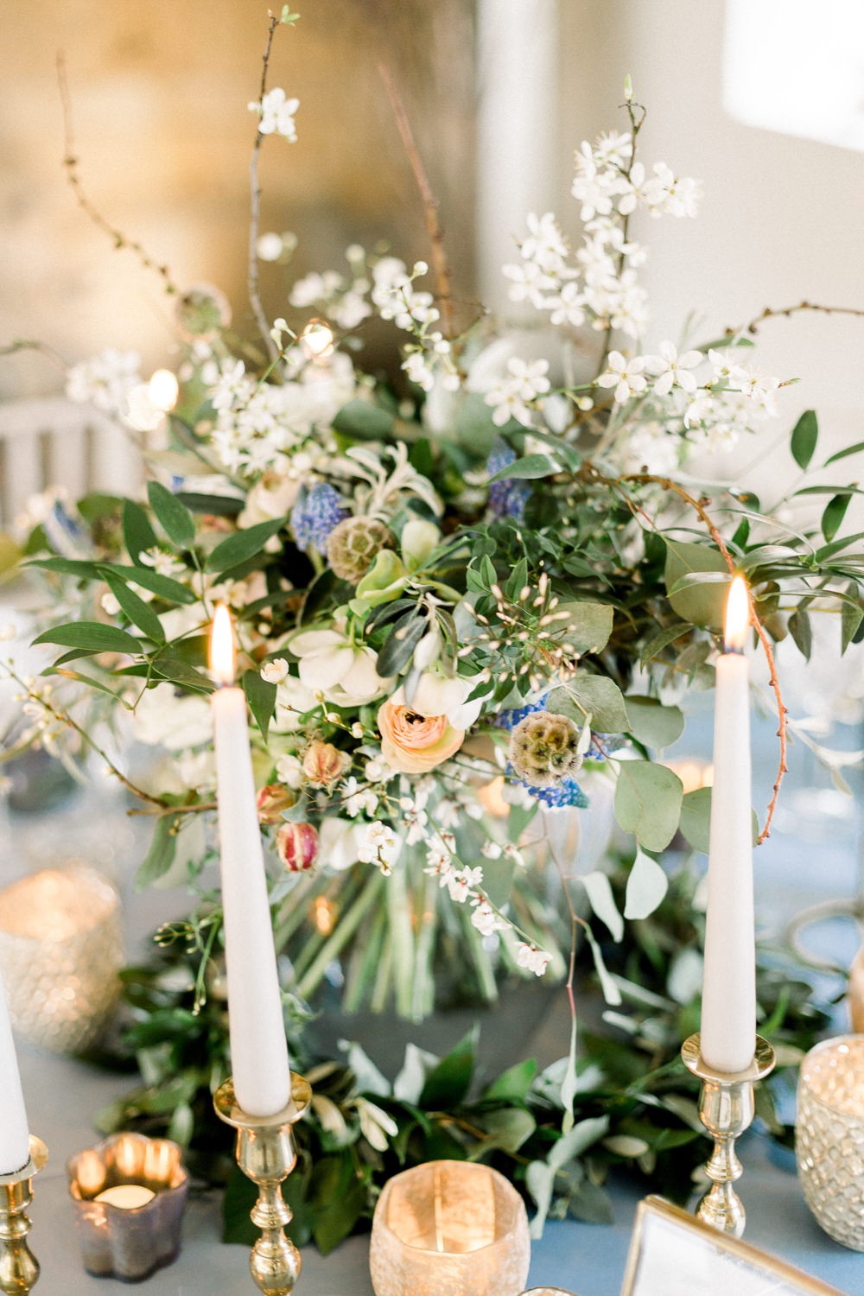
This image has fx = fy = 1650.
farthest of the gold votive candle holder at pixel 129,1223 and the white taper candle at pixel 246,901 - the gold votive candle holder
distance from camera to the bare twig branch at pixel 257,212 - 34.9 inches
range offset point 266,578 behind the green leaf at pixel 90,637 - 6.0 inches
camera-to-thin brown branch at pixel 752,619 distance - 31.1 inches
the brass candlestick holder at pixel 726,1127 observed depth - 28.5 inches
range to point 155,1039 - 39.3 inches
